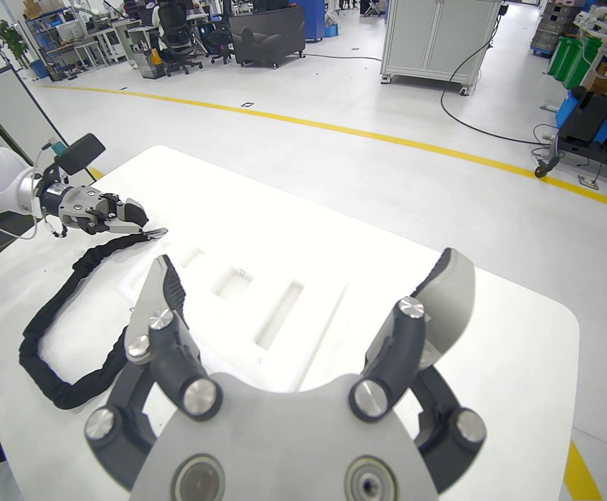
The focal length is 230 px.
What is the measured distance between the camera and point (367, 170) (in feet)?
5.008

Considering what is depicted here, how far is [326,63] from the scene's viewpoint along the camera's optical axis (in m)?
3.181

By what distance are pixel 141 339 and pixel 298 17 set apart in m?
4.329

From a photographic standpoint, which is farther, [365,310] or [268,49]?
[268,49]

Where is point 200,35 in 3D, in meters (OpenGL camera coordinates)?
(-1.594, 3.729, -3.867)

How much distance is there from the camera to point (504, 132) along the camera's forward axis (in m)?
1.679

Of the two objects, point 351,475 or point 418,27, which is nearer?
point 351,475

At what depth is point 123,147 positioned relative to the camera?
208.7 cm

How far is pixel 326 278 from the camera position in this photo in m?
0.317

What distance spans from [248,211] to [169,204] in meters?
0.189

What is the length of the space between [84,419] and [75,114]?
4.199 meters

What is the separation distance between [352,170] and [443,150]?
28.77 inches

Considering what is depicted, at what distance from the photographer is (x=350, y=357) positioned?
0.936ft

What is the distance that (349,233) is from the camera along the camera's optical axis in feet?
1.312

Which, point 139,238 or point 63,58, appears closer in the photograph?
point 139,238

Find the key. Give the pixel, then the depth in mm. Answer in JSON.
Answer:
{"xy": [155, 231], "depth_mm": 449}

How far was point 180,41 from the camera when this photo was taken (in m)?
3.340

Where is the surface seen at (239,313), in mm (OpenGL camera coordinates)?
(-70, -94, -305)
